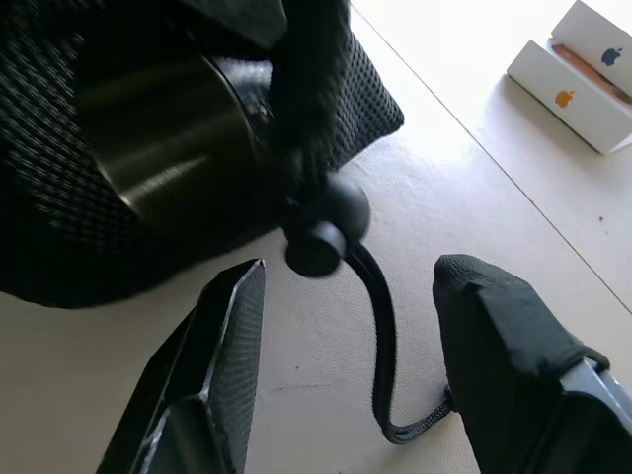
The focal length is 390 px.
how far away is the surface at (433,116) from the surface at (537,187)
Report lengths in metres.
0.069 m

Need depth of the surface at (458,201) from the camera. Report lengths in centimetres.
19.0 cm

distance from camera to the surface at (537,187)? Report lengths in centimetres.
21.0 cm

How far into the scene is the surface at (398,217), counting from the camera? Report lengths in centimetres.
17.5 cm

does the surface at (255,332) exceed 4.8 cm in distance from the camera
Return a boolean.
true

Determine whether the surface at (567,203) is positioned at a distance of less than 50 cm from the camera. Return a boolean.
true

